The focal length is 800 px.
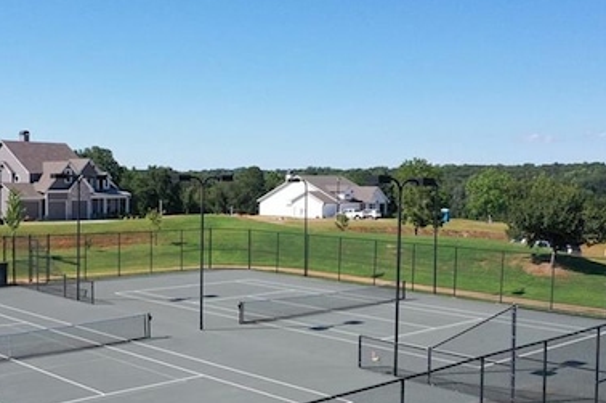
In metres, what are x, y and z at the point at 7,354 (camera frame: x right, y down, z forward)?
(-9.96, 5.14, 26.15)

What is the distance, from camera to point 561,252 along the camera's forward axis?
55.7 m

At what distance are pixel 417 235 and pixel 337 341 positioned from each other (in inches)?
1974

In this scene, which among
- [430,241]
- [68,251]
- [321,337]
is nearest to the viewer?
[321,337]

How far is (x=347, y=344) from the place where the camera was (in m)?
30.3

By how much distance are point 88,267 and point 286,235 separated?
18311 millimetres

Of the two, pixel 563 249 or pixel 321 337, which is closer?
pixel 321 337

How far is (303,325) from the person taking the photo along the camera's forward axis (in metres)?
34.2

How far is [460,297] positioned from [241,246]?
73.6 feet

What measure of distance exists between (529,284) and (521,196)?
12.7 meters

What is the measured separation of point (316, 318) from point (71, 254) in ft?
86.5

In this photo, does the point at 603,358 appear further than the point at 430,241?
No

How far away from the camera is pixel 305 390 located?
2298cm

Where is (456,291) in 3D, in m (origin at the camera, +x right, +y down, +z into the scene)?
(8.96, 5.33, 48.48)

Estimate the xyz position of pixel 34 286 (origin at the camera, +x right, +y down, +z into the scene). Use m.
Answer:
(-15.27, 4.83, 44.42)

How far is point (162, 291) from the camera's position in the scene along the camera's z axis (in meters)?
43.8

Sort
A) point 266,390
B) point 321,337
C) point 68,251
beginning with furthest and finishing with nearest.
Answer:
point 68,251, point 321,337, point 266,390

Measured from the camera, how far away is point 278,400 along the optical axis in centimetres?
2192

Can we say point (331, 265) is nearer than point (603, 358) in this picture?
No

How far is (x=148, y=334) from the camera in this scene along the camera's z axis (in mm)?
30047

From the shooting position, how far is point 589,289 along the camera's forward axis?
156 ft

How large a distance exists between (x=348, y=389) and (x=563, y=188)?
3289 cm

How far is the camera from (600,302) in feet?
149
